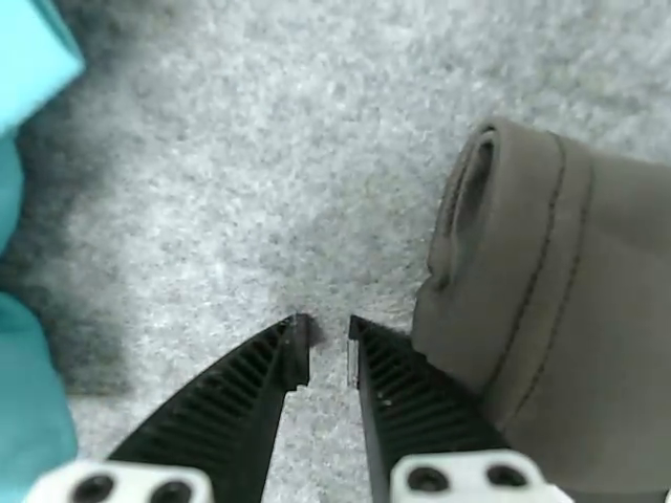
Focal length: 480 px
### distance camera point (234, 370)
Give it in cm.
10.0 cm

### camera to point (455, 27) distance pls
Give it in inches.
3.7 in

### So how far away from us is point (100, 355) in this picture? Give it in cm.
12.3 cm

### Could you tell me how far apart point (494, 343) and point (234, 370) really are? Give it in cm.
5.3 cm

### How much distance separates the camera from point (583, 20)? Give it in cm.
9.4 cm

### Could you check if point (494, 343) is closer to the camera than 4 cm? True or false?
False

